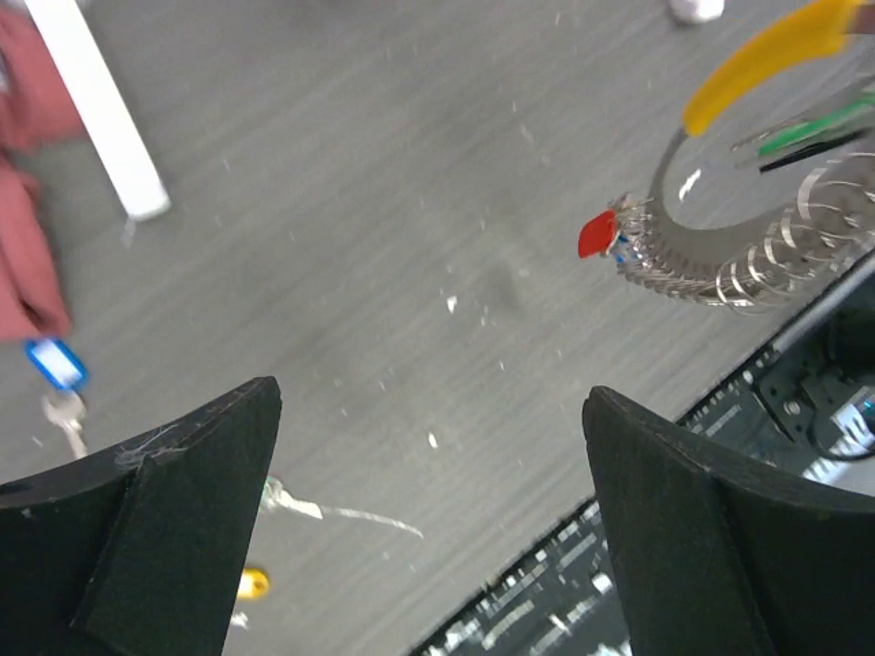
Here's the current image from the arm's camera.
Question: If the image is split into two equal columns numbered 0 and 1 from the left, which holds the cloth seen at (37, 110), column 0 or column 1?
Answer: Column 0.

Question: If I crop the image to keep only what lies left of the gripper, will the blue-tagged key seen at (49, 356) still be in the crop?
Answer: Yes.

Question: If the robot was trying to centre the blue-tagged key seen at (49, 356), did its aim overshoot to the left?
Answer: No.

